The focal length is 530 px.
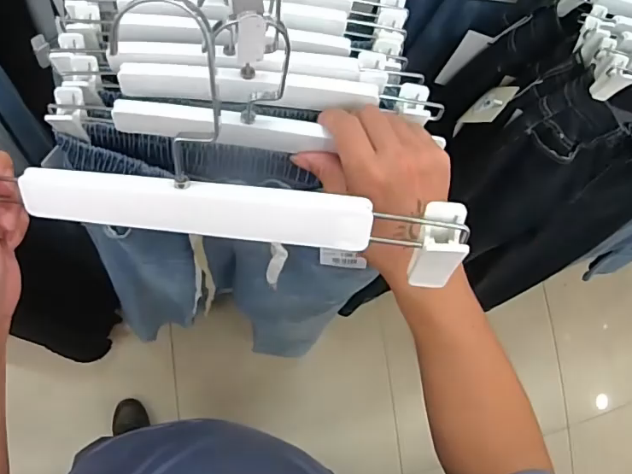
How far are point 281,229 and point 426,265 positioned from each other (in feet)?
0.271

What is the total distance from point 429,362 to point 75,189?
27.0 cm

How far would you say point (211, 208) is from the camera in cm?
26.7

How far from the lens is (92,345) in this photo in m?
1.237

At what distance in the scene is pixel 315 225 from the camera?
0.275 meters

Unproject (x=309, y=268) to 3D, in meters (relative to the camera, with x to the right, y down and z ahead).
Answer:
(-0.007, 0.034, 0.574)

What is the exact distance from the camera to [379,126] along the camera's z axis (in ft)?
1.139

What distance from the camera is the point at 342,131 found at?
1.128 ft

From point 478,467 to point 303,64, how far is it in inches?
13.39

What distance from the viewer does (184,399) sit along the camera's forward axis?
136.5 centimetres

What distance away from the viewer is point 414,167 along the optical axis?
336 millimetres

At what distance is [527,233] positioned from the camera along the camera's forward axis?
905 millimetres

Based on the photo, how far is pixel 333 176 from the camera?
14.57 inches

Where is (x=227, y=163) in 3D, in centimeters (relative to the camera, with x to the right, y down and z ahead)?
(-7.0, -5.9, 41.3)

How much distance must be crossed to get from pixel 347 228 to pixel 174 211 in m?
0.091

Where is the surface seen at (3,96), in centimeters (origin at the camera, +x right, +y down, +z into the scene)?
(-47.0, -21.2, 67.1)
